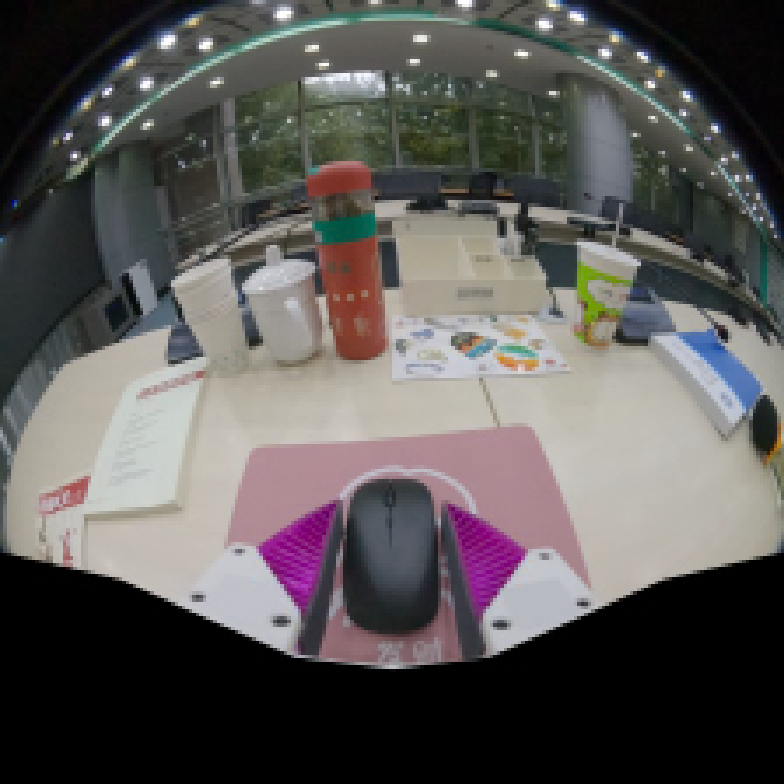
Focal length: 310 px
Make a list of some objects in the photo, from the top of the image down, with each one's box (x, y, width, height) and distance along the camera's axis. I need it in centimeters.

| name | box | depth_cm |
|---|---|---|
| red bottle | [308, 161, 80, 199] | 23.8 |
| beige desk organizer | [392, 217, 158, 98] | 44.6 |
| white paper cup | [574, 242, 66, 108] | 27.0 |
| white lidded mug | [242, 245, 80, 119] | 29.2 |
| white paper cup | [189, 304, 59, 70] | 32.9 |
| colorful sticker sheet | [392, 315, 178, 67] | 36.6 |
| pink mouse pad | [228, 427, 360, 238] | 22.1 |

